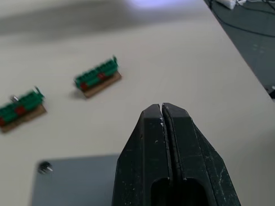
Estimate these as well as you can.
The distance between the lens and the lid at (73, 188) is 107 millimeters.
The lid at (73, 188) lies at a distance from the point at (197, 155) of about 69 millimeters.
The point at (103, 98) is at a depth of 207 millimeters.
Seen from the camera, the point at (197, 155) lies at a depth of 65 millimeters.
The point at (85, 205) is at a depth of 101 millimeters.
